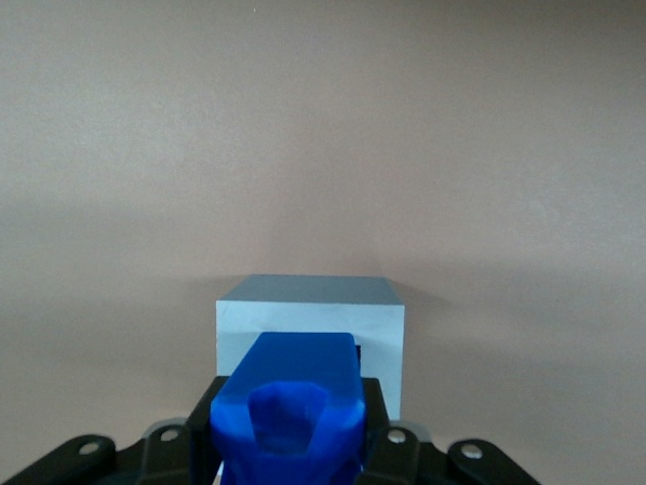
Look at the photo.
1. Distance between the spot at (14,179) and the spot at (566,408) please
In inches, please.
About 15.7 inches, straight-line.
2. Distance between the spot at (86,132) and the spot at (337,341) please
In inches, please.
About 8.5 inches, straight-line.
3. Distance between the spot at (216,239) and the spot at (408,106) please
In inches, please.
About 5.9 inches, straight-line.
